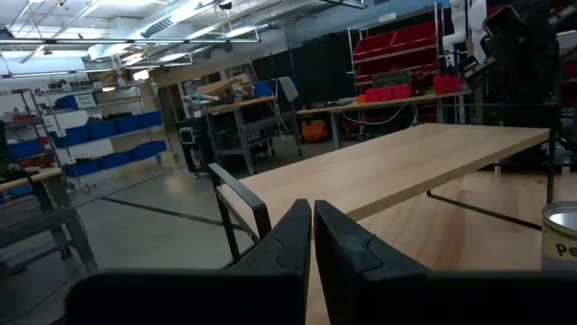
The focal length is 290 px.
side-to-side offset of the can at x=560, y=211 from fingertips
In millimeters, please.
247 right

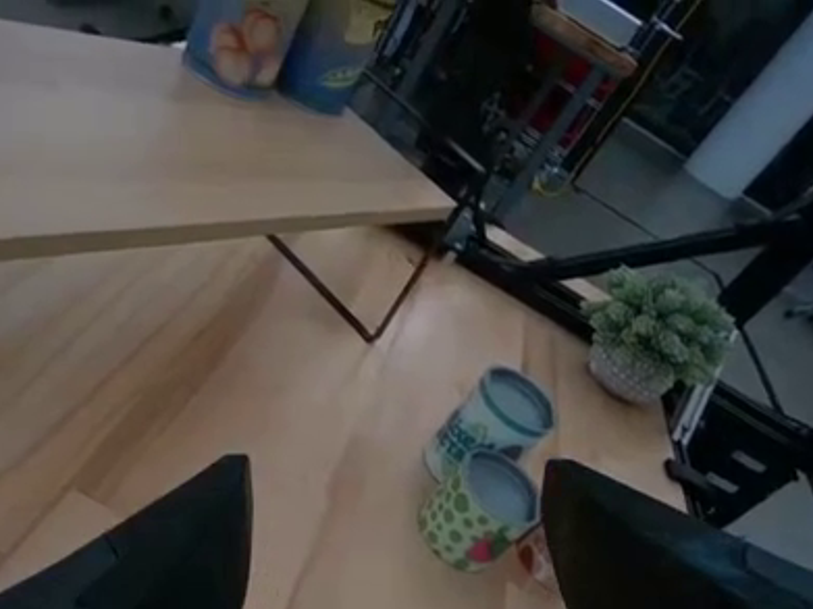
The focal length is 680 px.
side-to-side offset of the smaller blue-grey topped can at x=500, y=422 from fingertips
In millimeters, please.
93 right

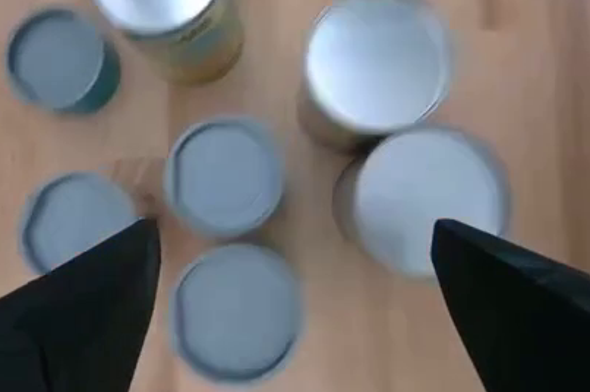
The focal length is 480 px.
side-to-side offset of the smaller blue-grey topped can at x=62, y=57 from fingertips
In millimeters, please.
135 left

